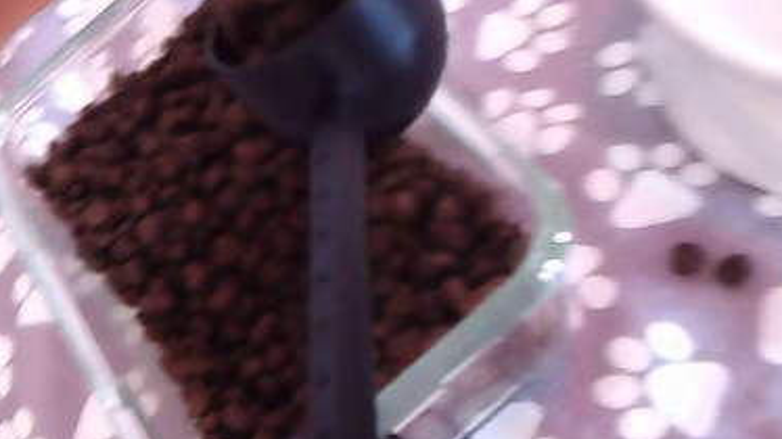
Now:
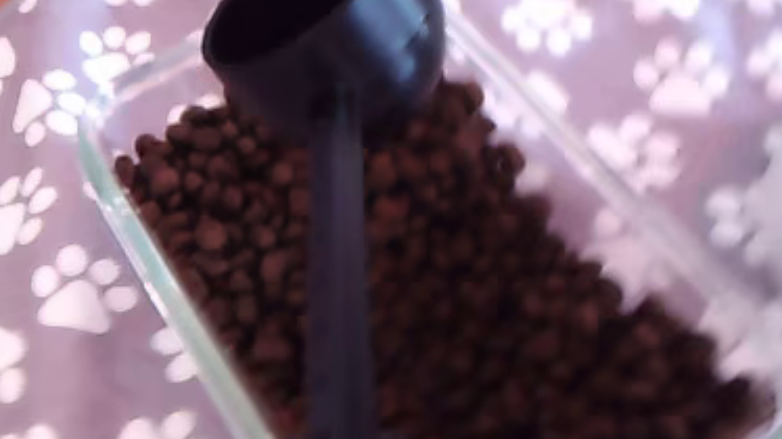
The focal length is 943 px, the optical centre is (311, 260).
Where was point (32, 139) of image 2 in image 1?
hidden
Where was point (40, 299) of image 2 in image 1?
[18, 304]
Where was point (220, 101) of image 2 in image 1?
[110, 95]
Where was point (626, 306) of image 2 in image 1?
[436, 183]
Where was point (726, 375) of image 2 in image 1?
[505, 228]
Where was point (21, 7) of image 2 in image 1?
[3, 60]
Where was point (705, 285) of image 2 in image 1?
[473, 142]
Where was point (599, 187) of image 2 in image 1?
hidden
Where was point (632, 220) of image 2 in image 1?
hidden
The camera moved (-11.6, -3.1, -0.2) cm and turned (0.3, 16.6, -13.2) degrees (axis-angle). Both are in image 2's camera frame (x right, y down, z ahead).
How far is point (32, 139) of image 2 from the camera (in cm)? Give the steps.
Same point in image 1: hidden, so can't triangulate
Depth ~ 34.4 cm
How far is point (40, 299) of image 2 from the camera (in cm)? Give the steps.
Same point in image 1: (18, 304)
Lens distortion: small
Corrected for the turn = (18, 304) rotated by (-0.3, -16.6, 13.2) degrees = (-323, 203)
Parallax in x = -323 - 40 = -363 px
Pixels from centre = -323 - 311 = -634 px
Depth = (focal length * move right - pixels from centre * move ahead) / parallax = (943 * (-11.6) - (-634) * (-0.2)) / (-363) = (-10938.8 - 126.8) / (-363) = -11065.6 / (-363) = 30.5 cm
